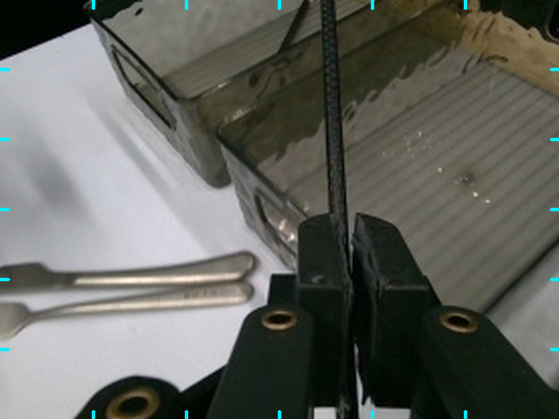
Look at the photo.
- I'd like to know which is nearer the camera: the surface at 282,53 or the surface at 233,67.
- The surface at 282,53.
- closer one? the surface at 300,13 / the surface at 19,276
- The surface at 19,276.
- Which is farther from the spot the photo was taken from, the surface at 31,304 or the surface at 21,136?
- The surface at 21,136.
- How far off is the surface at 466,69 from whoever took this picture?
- 0.351 metres.
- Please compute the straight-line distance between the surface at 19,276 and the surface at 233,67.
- 0.233 metres.
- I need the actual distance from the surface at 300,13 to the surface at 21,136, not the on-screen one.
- 0.274 metres.
